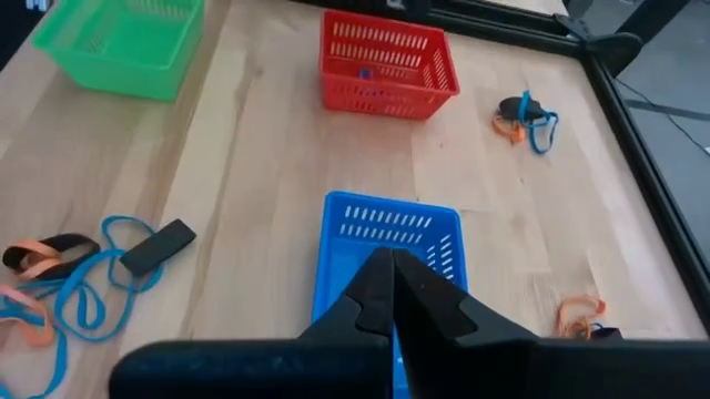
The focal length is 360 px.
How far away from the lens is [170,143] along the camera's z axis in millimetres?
347

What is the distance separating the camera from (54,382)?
9.30 inches

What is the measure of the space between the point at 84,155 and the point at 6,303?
0.134 m

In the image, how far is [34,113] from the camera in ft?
1.095

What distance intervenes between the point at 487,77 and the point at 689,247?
0.312 metres

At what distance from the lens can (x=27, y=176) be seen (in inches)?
11.91

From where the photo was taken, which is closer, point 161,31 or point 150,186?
point 150,186

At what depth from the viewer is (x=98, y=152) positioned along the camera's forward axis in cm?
32.7

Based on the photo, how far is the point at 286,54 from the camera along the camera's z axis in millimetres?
444

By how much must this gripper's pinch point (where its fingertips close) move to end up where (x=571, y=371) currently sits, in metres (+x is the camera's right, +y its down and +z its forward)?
(0.011, -0.002, -0.074)

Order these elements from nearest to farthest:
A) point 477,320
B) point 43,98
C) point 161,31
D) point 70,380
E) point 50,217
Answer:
1. point 477,320
2. point 70,380
3. point 50,217
4. point 43,98
5. point 161,31

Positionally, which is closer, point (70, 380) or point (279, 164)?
point (70, 380)

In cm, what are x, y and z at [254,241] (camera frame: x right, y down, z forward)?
(-8.9, 3.4, 31.5)

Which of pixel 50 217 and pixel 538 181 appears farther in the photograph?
pixel 538 181

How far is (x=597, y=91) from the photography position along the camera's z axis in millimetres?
542

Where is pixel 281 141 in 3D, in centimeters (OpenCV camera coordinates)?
(-7.8, -6.4, 37.5)

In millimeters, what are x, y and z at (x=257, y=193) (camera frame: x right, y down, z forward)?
(-93, -9, 340)

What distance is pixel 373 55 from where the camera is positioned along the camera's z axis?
0.458 m

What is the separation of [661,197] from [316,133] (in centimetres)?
42.0

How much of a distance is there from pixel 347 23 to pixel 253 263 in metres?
0.298

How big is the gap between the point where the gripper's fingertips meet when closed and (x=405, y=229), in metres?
0.216

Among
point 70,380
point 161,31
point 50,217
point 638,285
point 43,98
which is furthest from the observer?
point 161,31

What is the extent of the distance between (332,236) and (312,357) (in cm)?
29.0

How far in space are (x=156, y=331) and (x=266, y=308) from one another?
8.0 cm

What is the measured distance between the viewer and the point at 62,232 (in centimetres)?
28.6

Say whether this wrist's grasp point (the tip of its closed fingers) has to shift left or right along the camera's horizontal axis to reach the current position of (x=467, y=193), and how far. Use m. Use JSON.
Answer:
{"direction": "right", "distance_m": 0.110}

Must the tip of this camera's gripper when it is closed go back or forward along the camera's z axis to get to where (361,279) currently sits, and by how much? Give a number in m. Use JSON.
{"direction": "back", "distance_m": 0.027}
